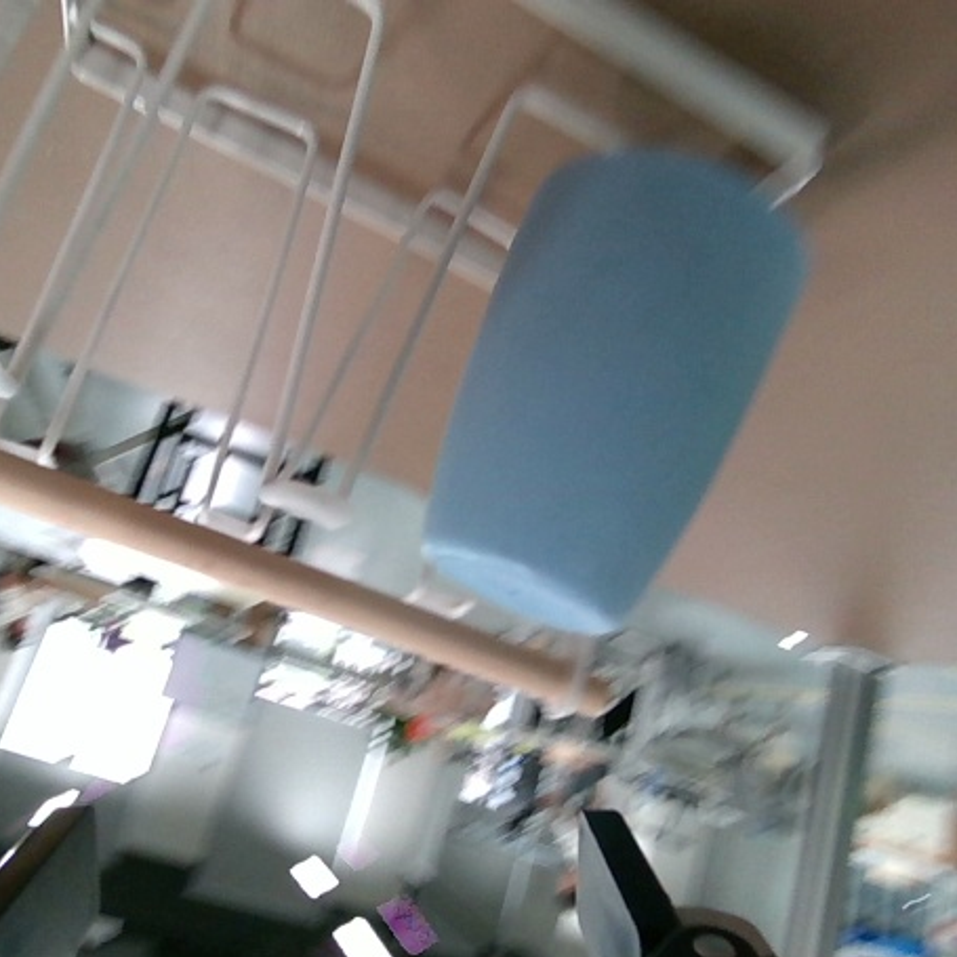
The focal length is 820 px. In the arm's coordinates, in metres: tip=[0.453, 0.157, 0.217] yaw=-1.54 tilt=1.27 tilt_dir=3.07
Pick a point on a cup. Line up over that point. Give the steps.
Cup: pixel (617, 390)
Where the gripper would land: above the image
Gap right in the image ≈ 0.031 m
Gap up in the image ≈ 0.003 m
Image right, in the arm's axes = (cos(yaw), sin(yaw)) = (cos(-1.54), sin(-1.54)) = (0.031, -1.000)
Image up, in the arm's axes = (-sin(yaw), cos(yaw)) = (1.000, 0.031)
Move = gap right * image right + gap up * image up = 0.031 * (0.031, -1.000) + 0.003 * (1.000, 0.031) = (0.004, -0.031) m
Target = tip + move = (0.453, 0.157) + (0.004, -0.031) = (0.457, 0.126) m
Distance to move = sqrt(0.004^2 + (-0.031)^2) = 0.031 m
Already lined up (within 0.02 m)? 0.031 >= 0.02, so no
